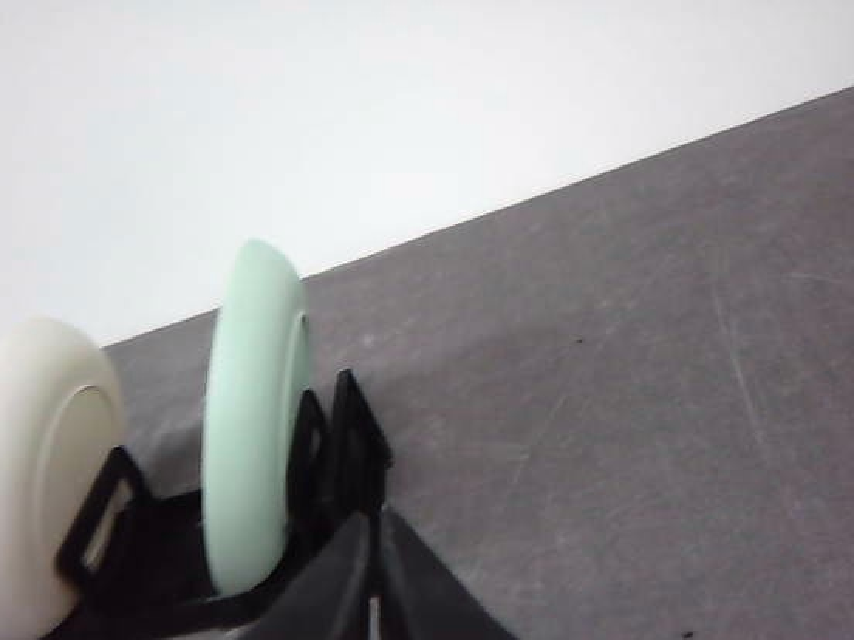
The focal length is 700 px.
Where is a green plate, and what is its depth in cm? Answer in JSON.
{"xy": [251, 418], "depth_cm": 30.8}
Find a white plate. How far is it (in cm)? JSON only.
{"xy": [28, 480], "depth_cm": 36.5}
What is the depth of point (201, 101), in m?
0.703
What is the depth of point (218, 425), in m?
0.300
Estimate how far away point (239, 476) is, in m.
0.308
